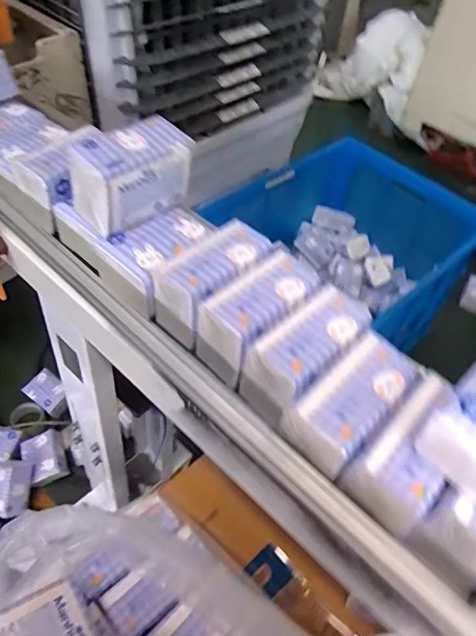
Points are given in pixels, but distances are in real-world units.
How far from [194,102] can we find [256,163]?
1.084 ft

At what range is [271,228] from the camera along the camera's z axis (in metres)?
1.602

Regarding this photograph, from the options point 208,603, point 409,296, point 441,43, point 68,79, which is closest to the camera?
point 208,603

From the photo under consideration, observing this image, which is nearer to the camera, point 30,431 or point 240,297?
point 240,297

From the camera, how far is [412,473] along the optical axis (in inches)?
14.48

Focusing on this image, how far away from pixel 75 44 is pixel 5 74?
12.25 inches

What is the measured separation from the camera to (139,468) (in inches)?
49.65

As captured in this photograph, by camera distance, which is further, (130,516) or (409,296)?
(409,296)

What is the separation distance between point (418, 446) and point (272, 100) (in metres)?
1.116

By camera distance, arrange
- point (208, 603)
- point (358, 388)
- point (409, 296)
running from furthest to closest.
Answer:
point (409, 296) → point (208, 603) → point (358, 388)

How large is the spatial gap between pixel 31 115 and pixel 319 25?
0.899 m

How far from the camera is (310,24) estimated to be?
1220 mm

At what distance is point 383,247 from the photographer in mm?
1690

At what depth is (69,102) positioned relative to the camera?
98.3cm

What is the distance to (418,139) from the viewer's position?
239.9 cm

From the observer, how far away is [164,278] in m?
0.485

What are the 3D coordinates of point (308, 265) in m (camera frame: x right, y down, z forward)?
(0.234, -0.174, 1.583)

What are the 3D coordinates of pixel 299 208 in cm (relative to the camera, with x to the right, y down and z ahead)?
(20.8, -36.9, 161.6)

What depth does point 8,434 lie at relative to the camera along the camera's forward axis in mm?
1299

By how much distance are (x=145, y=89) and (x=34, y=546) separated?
0.849 meters

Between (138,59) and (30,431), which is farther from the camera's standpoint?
(30,431)

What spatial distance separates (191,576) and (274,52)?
46.31 inches

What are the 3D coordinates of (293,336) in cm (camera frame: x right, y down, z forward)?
(5.2, 1.7, 44.8)
